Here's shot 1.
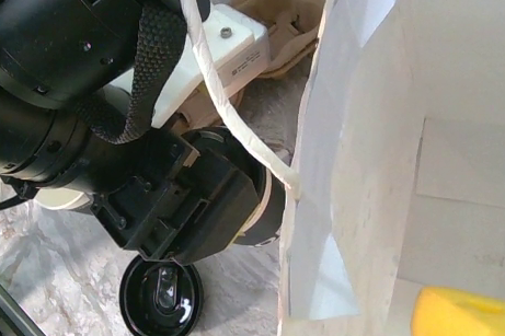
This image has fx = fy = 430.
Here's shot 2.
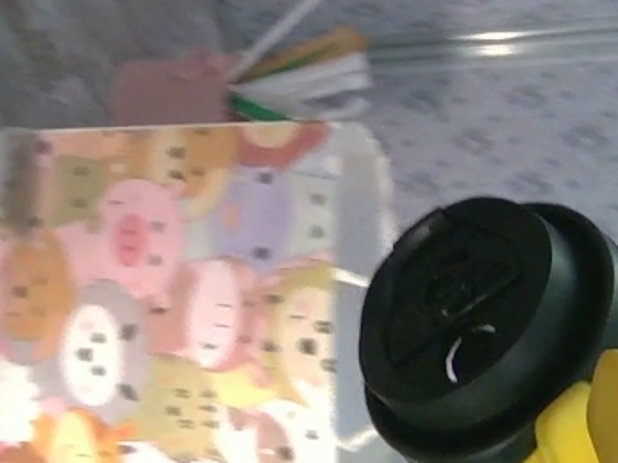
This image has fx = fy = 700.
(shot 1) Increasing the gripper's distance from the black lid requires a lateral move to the right.
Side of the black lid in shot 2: right.
